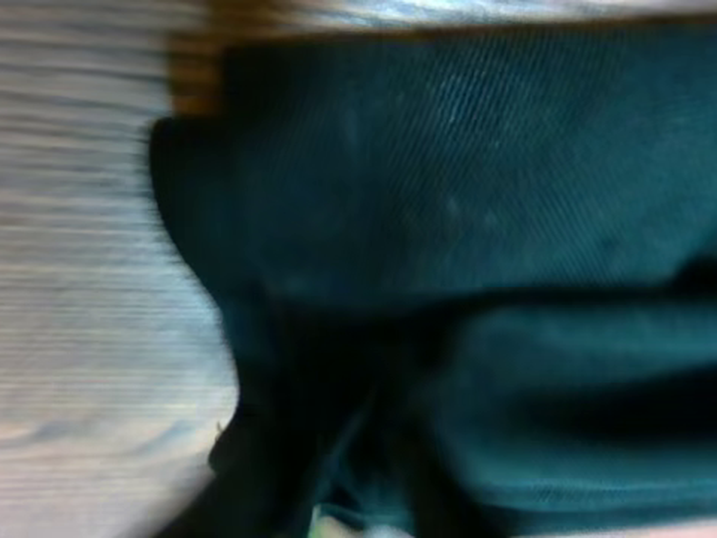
1. Can you see whether the spot at pixel [628, 48] or the spot at pixel [556, 290] is farther from the camera?
the spot at pixel [556, 290]
2. What's the camera depth reading for the spot at pixel [677, 108], in mm? No need to be exact.
87 mm
3. I'd like the distance from the camera to the spot at pixel [315, 248]. I need it in mm. No need to be exact.
98 mm
4. Can you tell me which is farther away, the spot at pixel [190, 326] or the spot at pixel [420, 123]?
the spot at pixel [190, 326]
5. Estimate how far from the lens the spot at pixel [287, 344] is. I need it in mm. No need to be exact.
114 mm
6. So how far is the spot at pixel [628, 48] from the spot at pixel [287, 344], in mm? No need to be exact.
88 mm
7. distance the spot at pixel [190, 326] and the spot at pixel [677, 108]
I need it in mm. No need to be exact.
111 mm
